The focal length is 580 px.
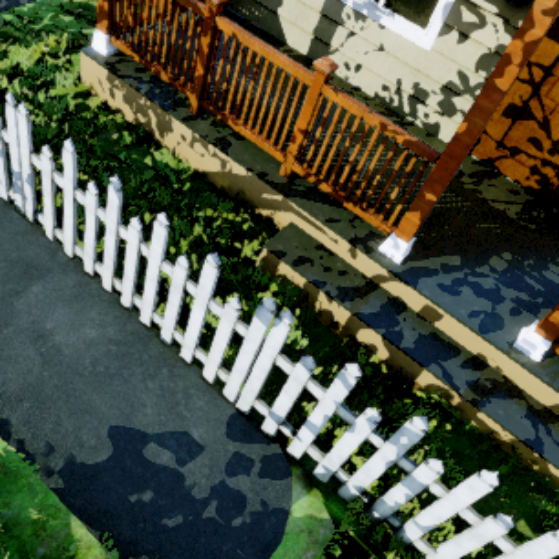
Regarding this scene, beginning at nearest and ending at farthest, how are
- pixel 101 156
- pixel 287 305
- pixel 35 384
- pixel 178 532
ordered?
1. pixel 178 532
2. pixel 35 384
3. pixel 287 305
4. pixel 101 156

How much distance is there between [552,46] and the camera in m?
4.93

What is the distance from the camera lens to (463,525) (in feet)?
12.9

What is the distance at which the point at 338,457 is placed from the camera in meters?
3.69

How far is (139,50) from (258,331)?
11.5 ft

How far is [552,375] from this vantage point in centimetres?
434

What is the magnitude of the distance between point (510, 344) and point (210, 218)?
101 inches

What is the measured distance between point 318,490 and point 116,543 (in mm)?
1322

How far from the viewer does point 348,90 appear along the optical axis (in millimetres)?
6029

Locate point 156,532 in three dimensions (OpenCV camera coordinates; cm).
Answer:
(-74, 149, 349)

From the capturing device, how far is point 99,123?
526 centimetres

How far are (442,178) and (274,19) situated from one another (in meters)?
3.28

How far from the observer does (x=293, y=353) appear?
451 cm

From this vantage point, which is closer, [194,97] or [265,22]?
[194,97]

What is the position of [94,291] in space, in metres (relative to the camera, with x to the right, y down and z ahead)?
(-1.40, 0.08, 4.31)

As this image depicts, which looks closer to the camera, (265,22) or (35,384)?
(35,384)

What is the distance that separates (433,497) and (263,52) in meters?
3.37

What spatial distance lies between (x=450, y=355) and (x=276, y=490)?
1637 mm

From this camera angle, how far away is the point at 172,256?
458cm

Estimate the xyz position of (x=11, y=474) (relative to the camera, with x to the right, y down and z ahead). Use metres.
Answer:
(-1.60, 1.15, 3.44)

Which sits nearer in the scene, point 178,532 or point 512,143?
point 178,532

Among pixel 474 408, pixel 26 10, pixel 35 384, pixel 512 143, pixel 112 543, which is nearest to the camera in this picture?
pixel 112 543

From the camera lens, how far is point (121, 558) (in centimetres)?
336
